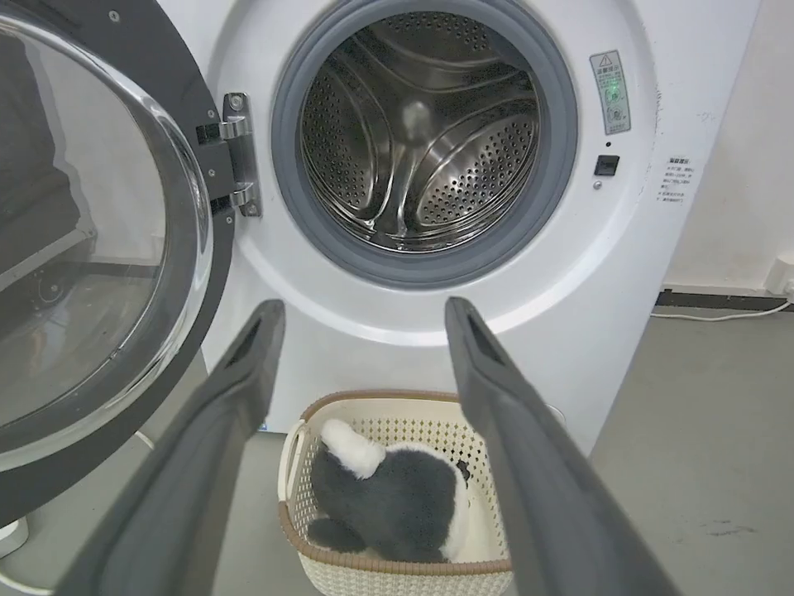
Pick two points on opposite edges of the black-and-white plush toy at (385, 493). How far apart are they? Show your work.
True span ≈ 20.7 cm
Edge pixels: (311, 481), (467, 507)
Span in the image = √((467 − 311)² + (507 − 481)²) = 158 px
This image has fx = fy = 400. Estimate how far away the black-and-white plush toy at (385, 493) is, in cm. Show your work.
Distance = focal length × true span / span in the image = 400 × 20.7 / 158 = 52.4 cm
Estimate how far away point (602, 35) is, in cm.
37.6
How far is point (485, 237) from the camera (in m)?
0.508
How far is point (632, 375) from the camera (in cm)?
83.8
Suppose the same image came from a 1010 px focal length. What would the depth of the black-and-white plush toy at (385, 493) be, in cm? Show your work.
Distance = focal length × true span / span in the image = 1010 × 20.7 / 158 = 132.3 cm
